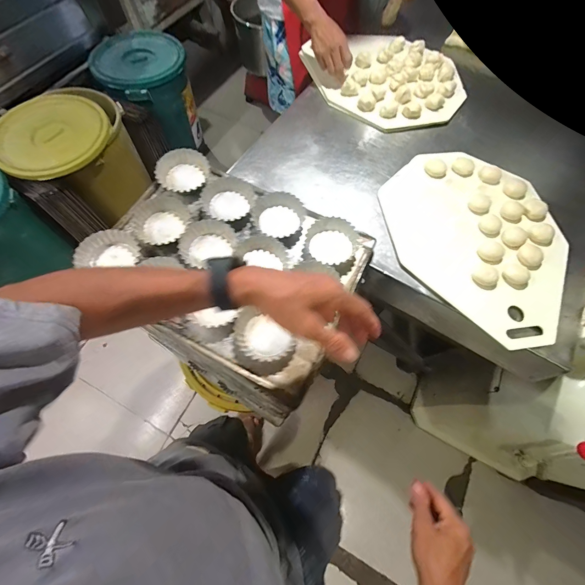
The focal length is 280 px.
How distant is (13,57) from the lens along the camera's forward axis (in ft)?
3.439

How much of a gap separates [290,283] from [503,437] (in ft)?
3.182

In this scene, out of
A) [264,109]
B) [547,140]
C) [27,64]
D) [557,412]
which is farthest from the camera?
[264,109]

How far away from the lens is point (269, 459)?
3.752ft

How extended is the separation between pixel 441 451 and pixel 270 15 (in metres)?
1.729

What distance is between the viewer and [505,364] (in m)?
0.610

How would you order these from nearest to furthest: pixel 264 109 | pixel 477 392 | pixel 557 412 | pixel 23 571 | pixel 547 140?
pixel 23 571
pixel 557 412
pixel 547 140
pixel 477 392
pixel 264 109

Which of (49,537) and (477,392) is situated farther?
(477,392)

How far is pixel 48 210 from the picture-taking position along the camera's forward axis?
1134mm

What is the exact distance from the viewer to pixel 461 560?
1.106ft

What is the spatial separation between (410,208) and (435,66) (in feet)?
1.645

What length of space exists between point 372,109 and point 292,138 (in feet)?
0.784

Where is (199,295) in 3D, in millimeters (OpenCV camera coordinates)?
(-92, 3, 277)

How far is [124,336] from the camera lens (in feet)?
4.282

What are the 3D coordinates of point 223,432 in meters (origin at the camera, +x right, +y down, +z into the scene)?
(-0.185, 0.374, 0.747)

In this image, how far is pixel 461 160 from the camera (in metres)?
0.692

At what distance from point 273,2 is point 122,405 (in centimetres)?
158.4

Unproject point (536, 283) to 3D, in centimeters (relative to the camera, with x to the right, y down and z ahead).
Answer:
(51.3, -2.0, 58.6)

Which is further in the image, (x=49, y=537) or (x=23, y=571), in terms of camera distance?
(x=49, y=537)

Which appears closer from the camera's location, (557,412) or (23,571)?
(23,571)

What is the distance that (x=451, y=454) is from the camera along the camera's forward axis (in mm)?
1168

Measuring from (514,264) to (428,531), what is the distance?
1.719 feet

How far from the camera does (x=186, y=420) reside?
122.8 cm
